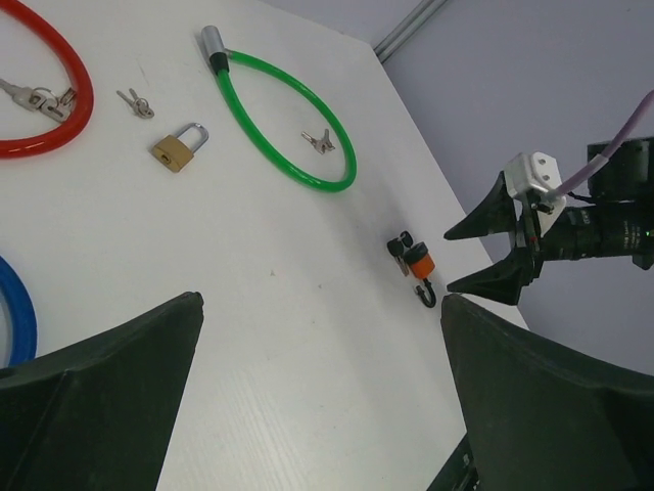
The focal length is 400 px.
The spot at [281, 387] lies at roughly 34.8cm from the camera.
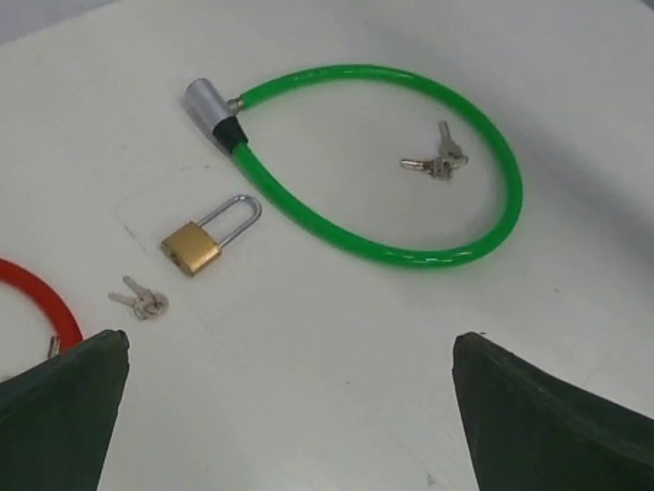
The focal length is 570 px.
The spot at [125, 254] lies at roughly 35.9cm from the camera.
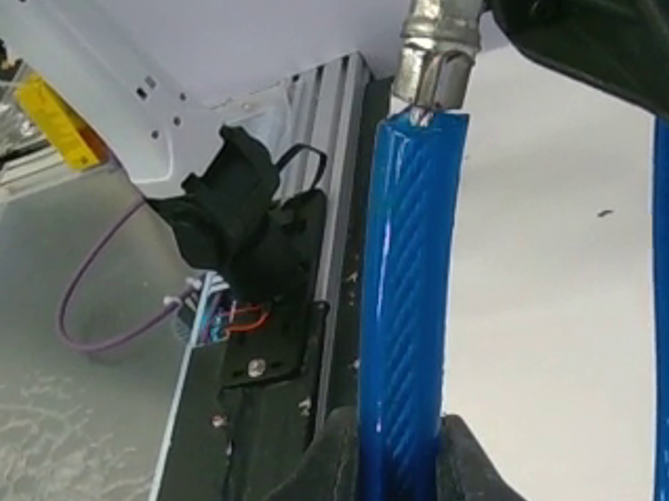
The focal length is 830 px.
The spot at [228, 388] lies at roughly 64.3cm from the camera.
